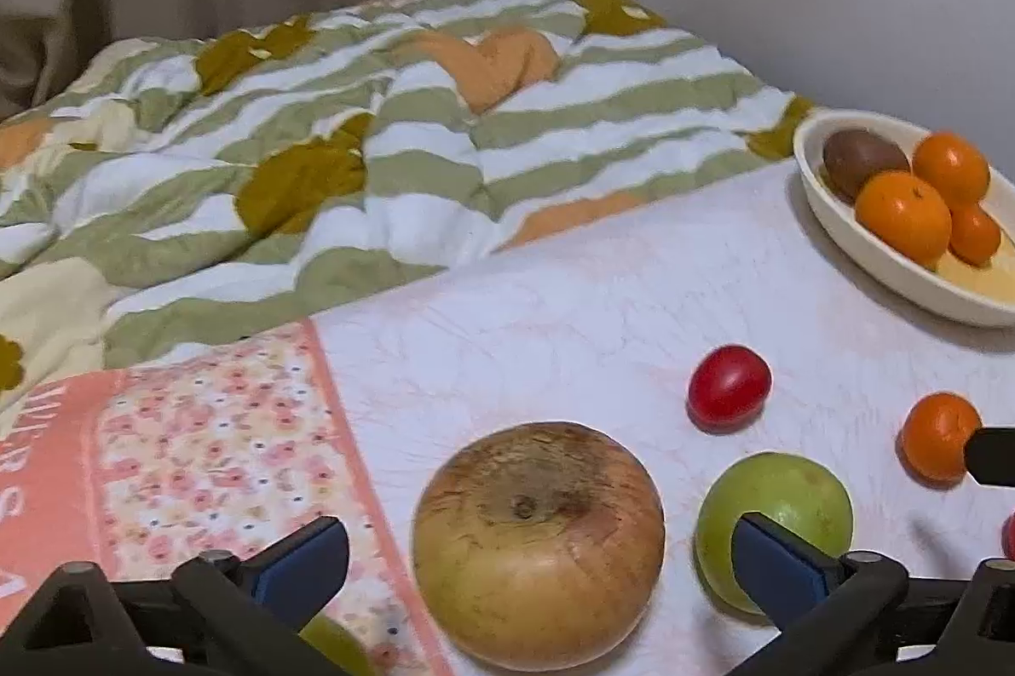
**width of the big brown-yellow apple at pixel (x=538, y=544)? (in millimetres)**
67mm

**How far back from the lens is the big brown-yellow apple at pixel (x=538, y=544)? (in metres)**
0.152m

